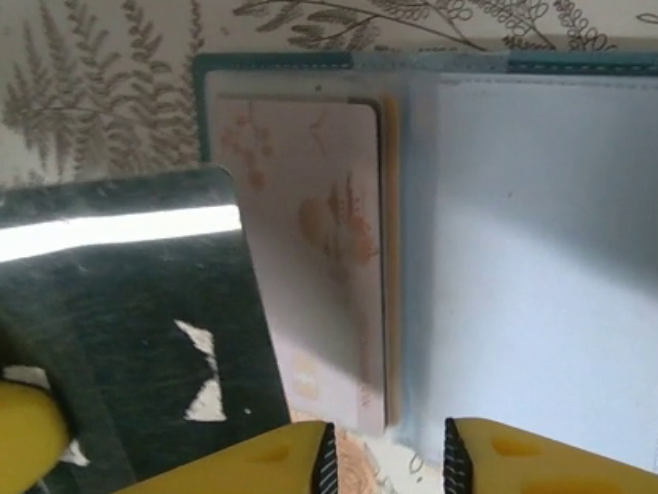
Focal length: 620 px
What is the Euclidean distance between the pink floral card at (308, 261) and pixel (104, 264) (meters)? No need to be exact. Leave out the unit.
0.06
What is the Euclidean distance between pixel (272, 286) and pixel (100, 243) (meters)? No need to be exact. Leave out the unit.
0.07
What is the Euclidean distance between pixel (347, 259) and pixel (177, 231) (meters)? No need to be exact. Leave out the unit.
0.06
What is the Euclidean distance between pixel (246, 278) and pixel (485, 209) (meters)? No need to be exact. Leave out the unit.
0.05
